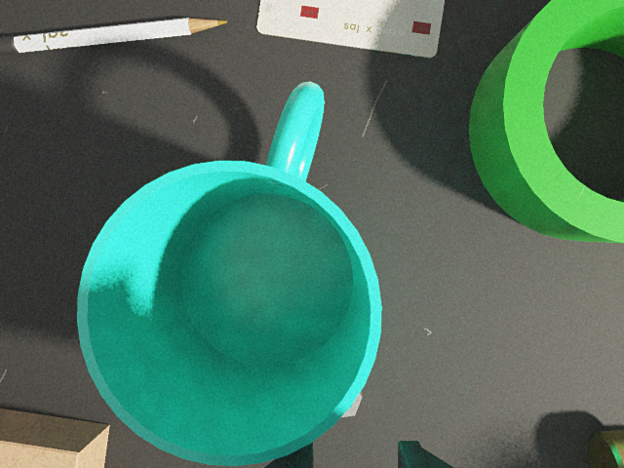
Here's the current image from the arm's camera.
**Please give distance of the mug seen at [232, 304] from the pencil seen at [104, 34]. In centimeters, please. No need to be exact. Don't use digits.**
Fourteen centimetres.

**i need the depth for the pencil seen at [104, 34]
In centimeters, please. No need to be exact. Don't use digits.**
Twenty-four centimetres.

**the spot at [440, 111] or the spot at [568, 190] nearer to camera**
The spot at [568, 190].

